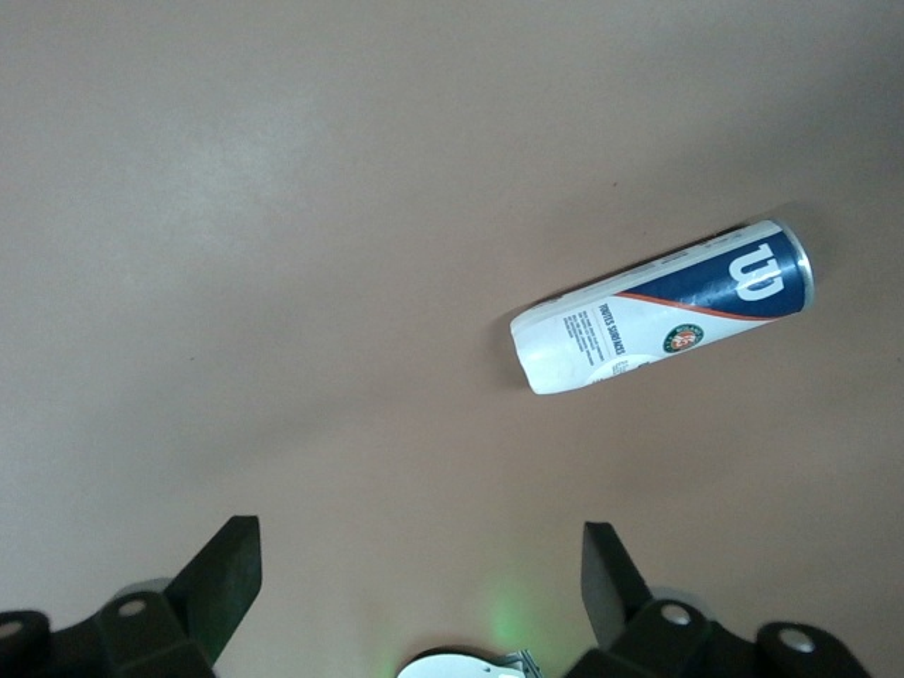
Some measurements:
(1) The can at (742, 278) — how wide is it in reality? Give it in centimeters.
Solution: 7.1 centimeters
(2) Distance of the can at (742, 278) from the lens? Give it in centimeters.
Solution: 38.1 centimeters
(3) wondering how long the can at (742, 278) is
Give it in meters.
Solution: 0.209 meters
